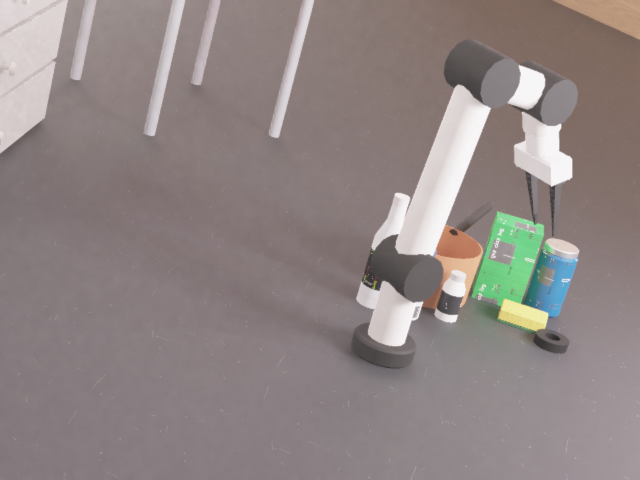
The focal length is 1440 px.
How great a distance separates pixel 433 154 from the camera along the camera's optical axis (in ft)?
8.237

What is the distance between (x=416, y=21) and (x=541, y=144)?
2968mm

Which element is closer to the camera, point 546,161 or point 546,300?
point 546,161

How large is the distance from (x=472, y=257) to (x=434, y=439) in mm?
696

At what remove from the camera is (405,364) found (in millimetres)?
2611

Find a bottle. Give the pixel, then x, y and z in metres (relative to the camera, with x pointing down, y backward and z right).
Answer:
(451,297), at (0.114, -2.850, 0.260)

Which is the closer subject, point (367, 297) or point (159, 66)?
point (367, 297)

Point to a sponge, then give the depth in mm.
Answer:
[522,316], 2921 mm

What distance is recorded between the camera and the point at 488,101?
8.035ft

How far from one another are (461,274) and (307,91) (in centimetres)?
146.7

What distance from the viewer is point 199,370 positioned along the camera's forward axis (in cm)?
240.4

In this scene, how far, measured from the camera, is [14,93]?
304.5 centimetres

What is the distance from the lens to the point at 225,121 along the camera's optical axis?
3723mm

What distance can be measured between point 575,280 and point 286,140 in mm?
864

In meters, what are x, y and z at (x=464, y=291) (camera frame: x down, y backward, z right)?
(0.102, -2.857, 0.287)

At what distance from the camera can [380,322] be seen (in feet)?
8.526

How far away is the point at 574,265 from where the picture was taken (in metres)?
2.993

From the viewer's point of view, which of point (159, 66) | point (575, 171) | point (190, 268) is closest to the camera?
point (190, 268)

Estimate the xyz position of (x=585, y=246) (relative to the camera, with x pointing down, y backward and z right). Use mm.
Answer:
(16, -3532, 651)
